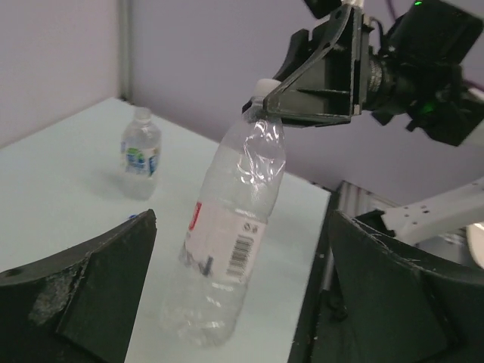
the label at pixel column 222, row 240 width	60 millimetres
sensor-to-label at pixel column 222, row 240 distance	231 millimetres
